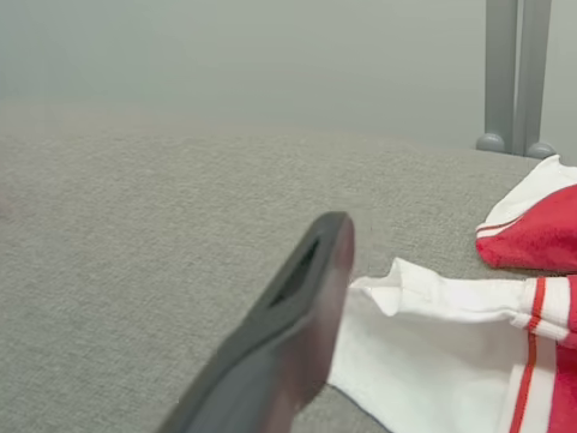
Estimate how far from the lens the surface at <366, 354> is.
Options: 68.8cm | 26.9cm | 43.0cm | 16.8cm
26.9cm
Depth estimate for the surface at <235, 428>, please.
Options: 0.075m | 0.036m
0.075m
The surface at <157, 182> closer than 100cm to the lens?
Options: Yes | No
Yes
